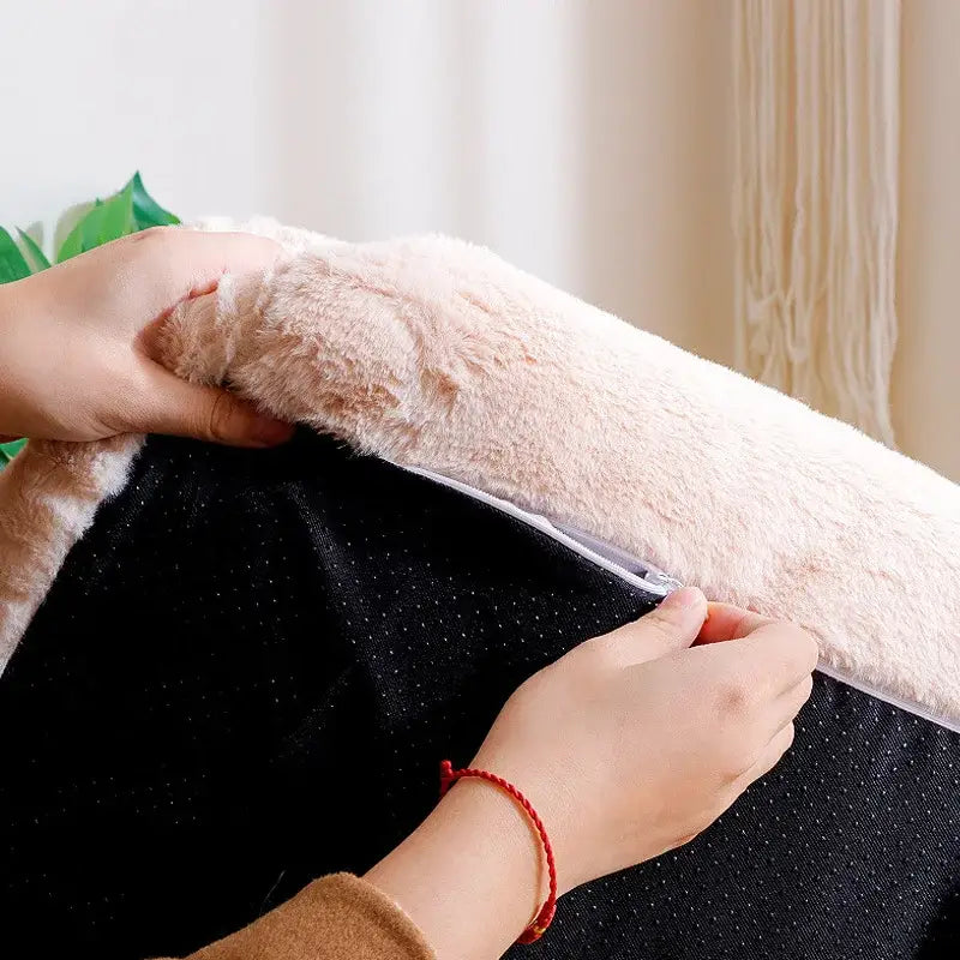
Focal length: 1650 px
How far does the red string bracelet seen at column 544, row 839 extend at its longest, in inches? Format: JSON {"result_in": 2.4}
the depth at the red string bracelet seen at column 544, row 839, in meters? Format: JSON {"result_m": 0.510}
